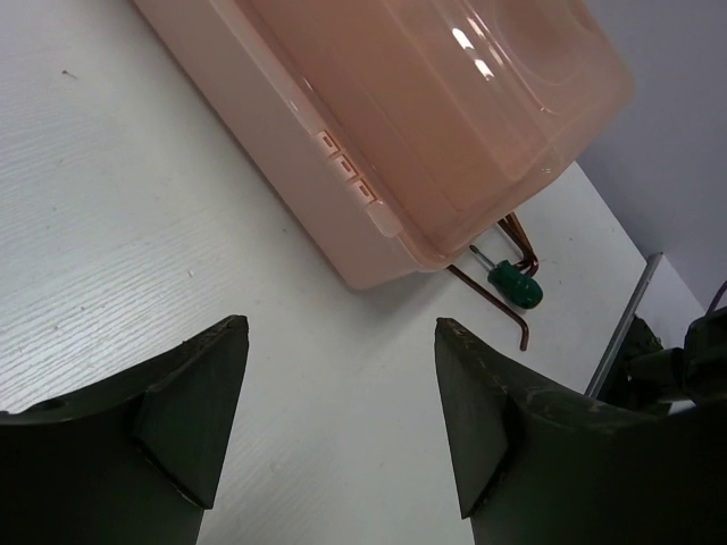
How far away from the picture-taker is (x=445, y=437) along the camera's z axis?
0.397m

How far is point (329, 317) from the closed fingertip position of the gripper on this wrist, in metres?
0.229

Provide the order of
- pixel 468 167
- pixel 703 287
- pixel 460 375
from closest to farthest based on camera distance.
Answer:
pixel 460 375, pixel 468 167, pixel 703 287

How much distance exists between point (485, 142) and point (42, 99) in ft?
1.010

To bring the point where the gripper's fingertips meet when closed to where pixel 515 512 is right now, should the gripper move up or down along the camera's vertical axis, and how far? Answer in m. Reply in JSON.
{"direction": "down", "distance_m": 0.024}

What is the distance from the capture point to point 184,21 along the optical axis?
32.8 centimetres

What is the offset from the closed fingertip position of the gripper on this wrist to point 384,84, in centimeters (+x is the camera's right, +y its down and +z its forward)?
(2.2, -12.8, 10.7)

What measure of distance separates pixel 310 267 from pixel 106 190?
0.540 ft

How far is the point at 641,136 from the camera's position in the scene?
0.671 metres

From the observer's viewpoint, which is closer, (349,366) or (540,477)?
(540,477)

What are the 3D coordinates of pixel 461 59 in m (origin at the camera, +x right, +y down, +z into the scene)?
(0.057, -0.116, 0.236)

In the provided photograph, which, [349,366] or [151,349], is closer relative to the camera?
[151,349]

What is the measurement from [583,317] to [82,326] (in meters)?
0.549

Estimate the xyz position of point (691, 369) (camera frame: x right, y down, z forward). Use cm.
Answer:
(36.4, 10.0, 47.7)

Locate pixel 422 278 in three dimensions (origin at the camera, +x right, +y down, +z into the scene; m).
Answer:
(0.067, 0.002, 0.447)

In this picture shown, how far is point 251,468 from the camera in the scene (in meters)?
0.306

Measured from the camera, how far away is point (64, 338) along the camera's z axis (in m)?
0.275

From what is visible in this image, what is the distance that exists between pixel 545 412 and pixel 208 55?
1.153 ft

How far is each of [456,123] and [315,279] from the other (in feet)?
0.612

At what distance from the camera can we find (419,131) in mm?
258

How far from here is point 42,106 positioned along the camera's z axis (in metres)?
0.313

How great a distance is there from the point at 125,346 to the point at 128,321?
1.7cm

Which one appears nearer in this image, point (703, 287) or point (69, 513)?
point (69, 513)

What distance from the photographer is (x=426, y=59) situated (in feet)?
0.779

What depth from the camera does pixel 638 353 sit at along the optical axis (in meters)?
0.583

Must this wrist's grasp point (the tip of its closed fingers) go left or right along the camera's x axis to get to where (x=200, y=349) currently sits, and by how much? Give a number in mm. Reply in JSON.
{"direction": "left", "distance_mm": 34}

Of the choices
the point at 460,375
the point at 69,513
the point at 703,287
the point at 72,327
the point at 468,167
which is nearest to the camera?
the point at 69,513
